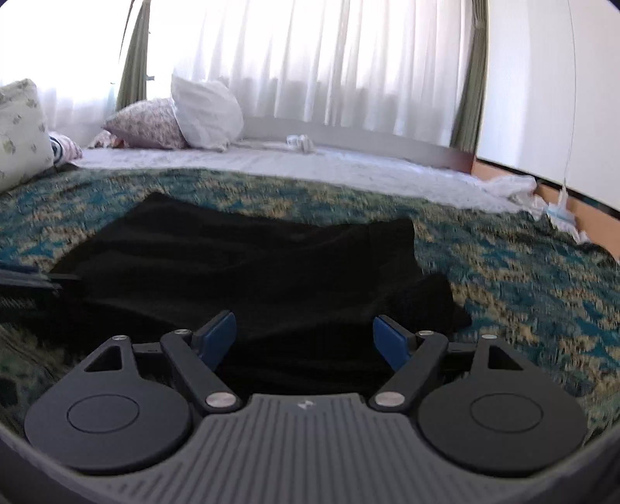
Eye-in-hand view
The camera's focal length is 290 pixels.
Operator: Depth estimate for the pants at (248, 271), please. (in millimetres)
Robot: 210 millimetres.
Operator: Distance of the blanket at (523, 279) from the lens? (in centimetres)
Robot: 30.7 centimetres.
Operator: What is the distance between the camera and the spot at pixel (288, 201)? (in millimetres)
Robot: 489 millimetres.
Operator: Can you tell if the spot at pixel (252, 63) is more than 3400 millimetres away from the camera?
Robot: Nope.
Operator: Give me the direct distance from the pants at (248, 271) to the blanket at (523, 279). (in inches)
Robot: 13.7 inches.
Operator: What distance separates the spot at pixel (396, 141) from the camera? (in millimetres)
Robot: 1644 millimetres.
